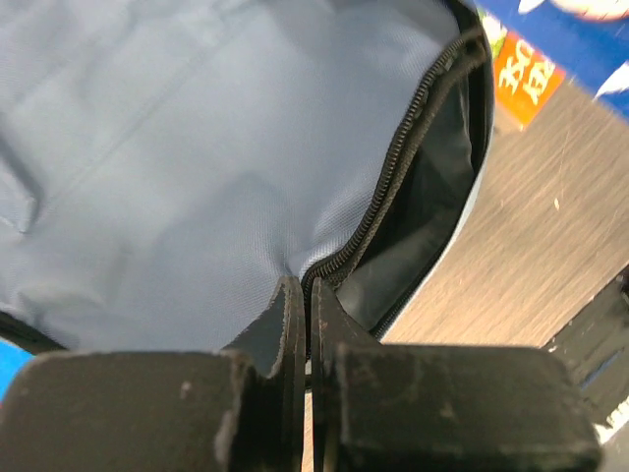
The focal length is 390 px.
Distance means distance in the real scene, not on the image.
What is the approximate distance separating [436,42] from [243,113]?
12.5 centimetres

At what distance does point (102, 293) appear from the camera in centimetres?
23.6

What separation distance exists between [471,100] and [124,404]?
0.240m

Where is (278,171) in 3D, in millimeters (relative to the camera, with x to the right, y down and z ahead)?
(-23, -42, 245)

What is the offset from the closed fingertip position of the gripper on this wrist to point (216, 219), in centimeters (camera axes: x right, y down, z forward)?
(-5.9, -3.0, 9.5)

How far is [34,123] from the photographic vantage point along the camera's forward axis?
0.779 ft

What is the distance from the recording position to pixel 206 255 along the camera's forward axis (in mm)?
241

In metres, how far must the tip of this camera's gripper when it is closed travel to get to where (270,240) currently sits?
0.097

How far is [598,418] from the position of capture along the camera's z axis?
1.210 ft

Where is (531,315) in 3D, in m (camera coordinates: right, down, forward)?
(0.195, 0.070, 0.347)

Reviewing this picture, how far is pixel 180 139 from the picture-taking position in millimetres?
249

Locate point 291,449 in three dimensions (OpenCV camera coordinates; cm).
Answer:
(-0.4, 3.8, 6.9)

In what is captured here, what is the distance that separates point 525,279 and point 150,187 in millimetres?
315

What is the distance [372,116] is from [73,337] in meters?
0.224

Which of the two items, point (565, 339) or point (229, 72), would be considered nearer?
point (229, 72)

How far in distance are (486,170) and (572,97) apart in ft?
0.323

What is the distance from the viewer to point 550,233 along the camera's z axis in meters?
0.340

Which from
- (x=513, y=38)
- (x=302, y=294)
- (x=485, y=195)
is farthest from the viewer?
(x=485, y=195)

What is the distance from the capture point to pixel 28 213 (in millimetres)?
232

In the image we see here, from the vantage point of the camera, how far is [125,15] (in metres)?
0.242

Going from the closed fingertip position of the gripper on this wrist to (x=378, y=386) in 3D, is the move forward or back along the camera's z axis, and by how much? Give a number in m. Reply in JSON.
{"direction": "back", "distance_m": 0.117}

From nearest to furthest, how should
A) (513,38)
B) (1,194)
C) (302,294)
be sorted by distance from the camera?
(302,294) → (1,194) → (513,38)

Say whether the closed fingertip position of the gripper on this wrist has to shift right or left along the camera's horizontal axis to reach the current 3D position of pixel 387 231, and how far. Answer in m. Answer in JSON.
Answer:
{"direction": "right", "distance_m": 0.047}

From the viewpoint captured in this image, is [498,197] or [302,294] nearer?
[302,294]

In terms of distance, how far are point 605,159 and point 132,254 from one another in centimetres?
39.4

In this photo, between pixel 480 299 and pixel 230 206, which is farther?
pixel 480 299

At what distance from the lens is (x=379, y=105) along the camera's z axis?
234mm
